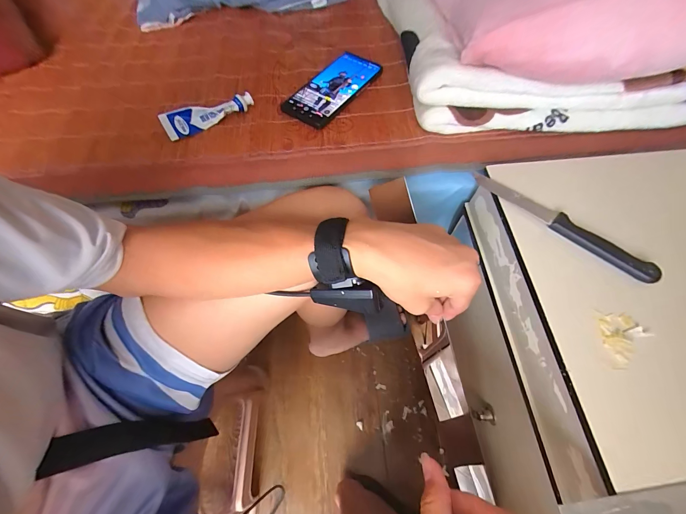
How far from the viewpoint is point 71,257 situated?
219 millimetres

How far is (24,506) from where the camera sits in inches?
9.44

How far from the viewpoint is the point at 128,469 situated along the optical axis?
305 mm

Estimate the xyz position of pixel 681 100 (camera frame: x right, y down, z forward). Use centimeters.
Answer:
(44.1, -20.4, 38.0)

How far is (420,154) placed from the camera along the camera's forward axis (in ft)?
1.300

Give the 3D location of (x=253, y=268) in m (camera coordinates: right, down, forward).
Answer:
(-0.079, 0.010, 0.260)

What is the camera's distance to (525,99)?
1.208ft

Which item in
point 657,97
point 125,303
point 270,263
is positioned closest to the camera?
point 270,263

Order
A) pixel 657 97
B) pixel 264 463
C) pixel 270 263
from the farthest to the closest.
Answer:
pixel 264 463
pixel 657 97
pixel 270 263

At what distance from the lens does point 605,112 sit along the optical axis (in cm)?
38.6

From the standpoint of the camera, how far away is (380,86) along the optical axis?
44.7cm

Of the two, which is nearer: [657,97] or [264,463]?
[657,97]

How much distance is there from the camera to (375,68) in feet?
1.499

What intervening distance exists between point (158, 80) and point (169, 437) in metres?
0.536

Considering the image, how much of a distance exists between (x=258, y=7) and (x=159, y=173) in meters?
0.456

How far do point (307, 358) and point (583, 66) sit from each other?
73.4 cm

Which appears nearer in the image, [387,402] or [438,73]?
[438,73]

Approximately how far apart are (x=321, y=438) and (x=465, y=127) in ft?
2.318

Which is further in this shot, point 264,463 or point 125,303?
point 264,463

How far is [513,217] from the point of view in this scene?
0.308m

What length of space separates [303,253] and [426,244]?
10.4 centimetres

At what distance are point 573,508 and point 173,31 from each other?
84.6cm

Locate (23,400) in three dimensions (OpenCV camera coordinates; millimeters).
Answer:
(-256, 116, 234)
